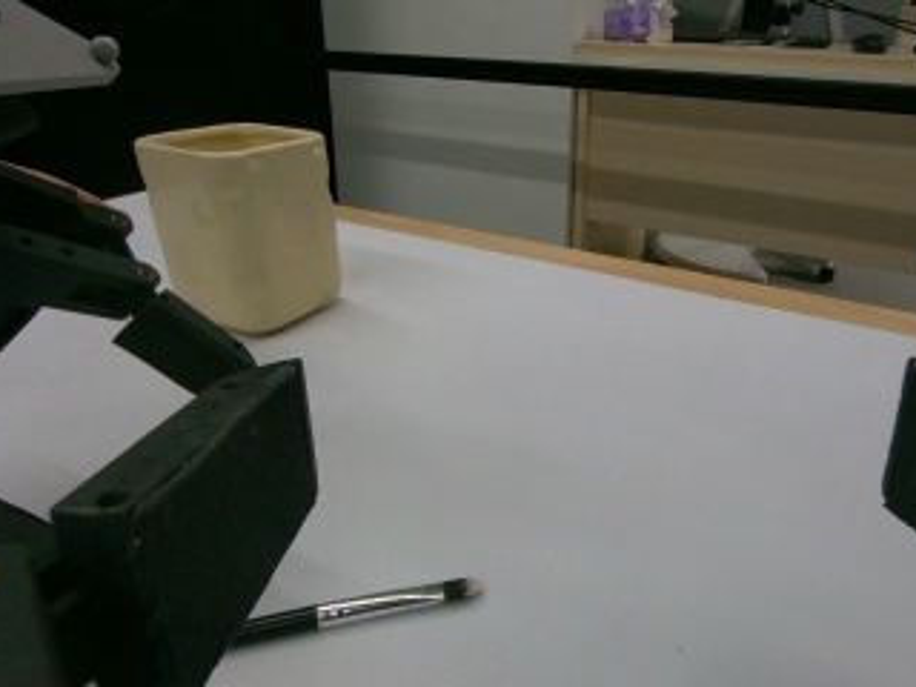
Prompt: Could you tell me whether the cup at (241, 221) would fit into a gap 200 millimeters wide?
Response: Yes.

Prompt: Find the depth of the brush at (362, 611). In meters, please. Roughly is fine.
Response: Approximately 0.20 meters.

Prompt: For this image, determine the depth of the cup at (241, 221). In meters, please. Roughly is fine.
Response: Approximately 0.33 meters.

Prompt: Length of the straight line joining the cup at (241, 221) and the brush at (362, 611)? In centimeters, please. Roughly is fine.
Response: Approximately 23 centimeters.

